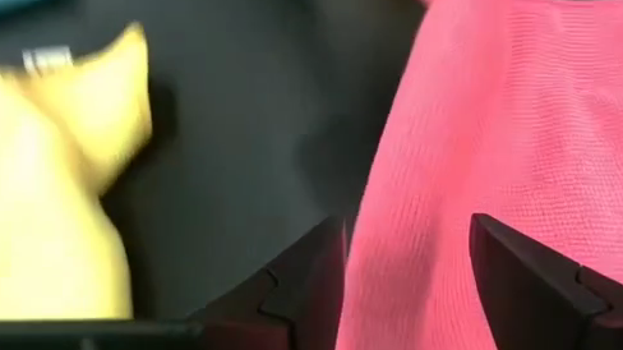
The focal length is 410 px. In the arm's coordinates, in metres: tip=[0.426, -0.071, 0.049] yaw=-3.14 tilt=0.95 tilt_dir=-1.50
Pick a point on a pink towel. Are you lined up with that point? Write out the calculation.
Pink towel: pixel (554, 133)
Going straight down, the gripper lands at: (411, 246)
Error right in the image ≈ 0.054 m
Error up in the image ≈ 0.048 m
Image right, in the arm's axes = (cos(yaw), sin(yaw)) = (cos(-3.14), sin(-3.14)) = (-1.000, -0.002)
Image up, in the arm's axes = (-sin(yaw), cos(yaw)) = (0.002, -1.000)
Move = error right × image right + error up × image up = 0.054 × (-1.000, -0.002) + 0.048 × (0.002, -1.000) = (-0.054, -0.048) m
New position = tip + move = (0.426, -0.071) + (-0.054, -0.048) = (0.372, -0.119) m
Length of the move = √((-0.054)² + (-0.048)²) = 0.072 m
Lined up (within 0.02 m)? 0.072 ≥ 0.02, so no
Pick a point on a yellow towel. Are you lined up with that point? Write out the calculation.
Yellow towel: pixel (55, 127)
Going straight down, the gripper lands at: (411, 246)
Error right in the image ≈ -0.160 m
Error up in the image ≈ 0.073 m
Image right, in the arm's axes = (cos(yaw), sin(yaw)) = (cos(-3.14), sin(-3.14)) = (-1.000, -0.002)
Image up, in the arm's axes = (-sin(yaw), cos(yaw)) = (0.002, -1.000)
Move = error right × image right + error up × image up = -0.160 × (-1.000, -0.002) + 0.073 × (0.002, -1.000) = (0.160, -0.073) m
New position = tip + move = (0.426, -0.071) + (0.160, -0.073) = (0.586, -0.144) m
Length of the move = √(0.160² + (-0.073)²) = 0.176 m
Lined up (within 0.02 m)? 0.176 ≥ 0.02, so no
